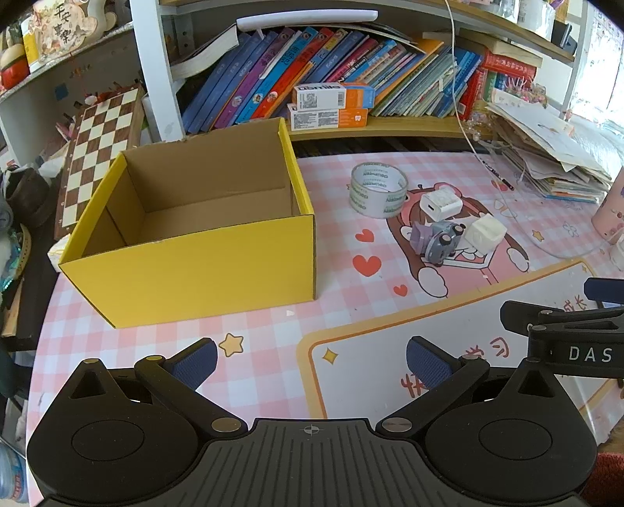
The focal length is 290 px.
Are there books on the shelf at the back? Yes, a whole row.
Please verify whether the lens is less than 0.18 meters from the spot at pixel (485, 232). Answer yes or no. no
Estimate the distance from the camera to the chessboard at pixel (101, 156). 0.355 meters
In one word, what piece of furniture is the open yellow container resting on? Table
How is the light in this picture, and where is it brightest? The scene is well lit, with the brightest light at the upper right.
